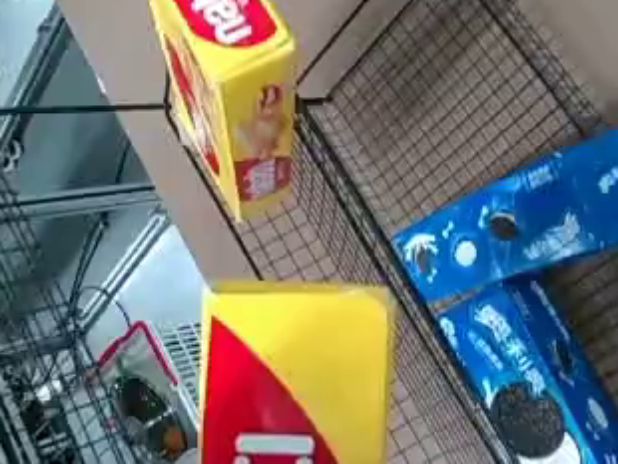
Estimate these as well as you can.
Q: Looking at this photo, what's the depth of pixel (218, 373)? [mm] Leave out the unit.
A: 127
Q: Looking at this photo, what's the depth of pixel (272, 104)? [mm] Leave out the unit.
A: 349
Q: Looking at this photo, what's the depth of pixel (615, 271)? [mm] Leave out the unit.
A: 494
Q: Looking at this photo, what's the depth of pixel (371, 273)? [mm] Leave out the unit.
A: 632
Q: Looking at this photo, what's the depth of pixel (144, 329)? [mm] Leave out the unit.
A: 1647
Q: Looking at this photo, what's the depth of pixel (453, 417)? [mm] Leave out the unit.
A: 590
